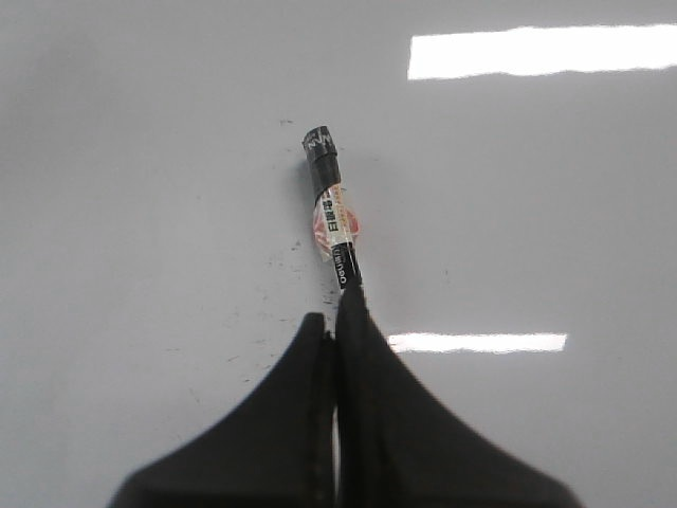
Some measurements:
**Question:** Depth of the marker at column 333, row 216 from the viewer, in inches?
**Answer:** approximately 12.9 in

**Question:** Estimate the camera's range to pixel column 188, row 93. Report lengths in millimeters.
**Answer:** approximately 382 mm

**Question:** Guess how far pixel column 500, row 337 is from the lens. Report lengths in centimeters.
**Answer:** approximately 33.3 cm

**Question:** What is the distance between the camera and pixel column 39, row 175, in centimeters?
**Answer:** approximately 36.9 cm

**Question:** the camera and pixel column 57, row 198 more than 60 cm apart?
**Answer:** no

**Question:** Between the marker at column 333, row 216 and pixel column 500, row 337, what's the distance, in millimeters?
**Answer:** approximately 132 mm

